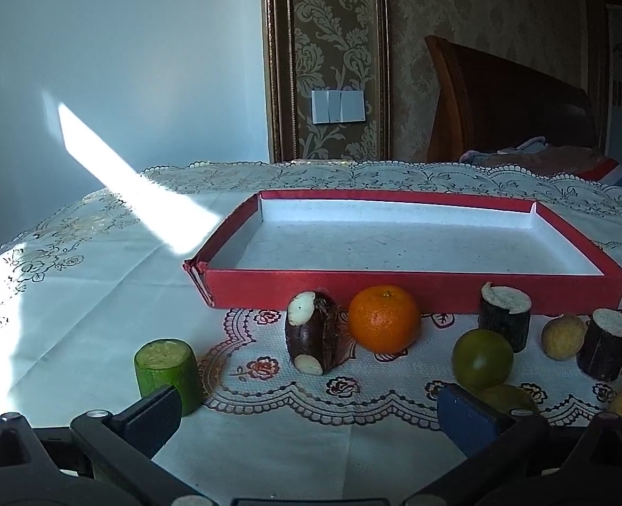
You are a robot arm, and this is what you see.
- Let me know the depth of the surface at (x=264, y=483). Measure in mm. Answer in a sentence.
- Along the camera's viewing axis, the surface at (x=264, y=483) is 145 millimeters out.
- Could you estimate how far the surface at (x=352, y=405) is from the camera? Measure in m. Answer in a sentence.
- The distance from the camera to the surface at (x=352, y=405) is 0.187 meters.
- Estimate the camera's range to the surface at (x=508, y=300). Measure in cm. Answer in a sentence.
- From the lens, the surface at (x=508, y=300) is about 22.0 centimeters away.
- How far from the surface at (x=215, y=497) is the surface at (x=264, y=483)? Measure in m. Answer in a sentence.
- The surface at (x=215, y=497) lies at a distance from the surface at (x=264, y=483) of about 0.022 meters.
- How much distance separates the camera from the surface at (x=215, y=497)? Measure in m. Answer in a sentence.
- The surface at (x=215, y=497) sits 0.137 meters from the camera.
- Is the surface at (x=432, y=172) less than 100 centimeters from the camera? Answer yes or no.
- Yes
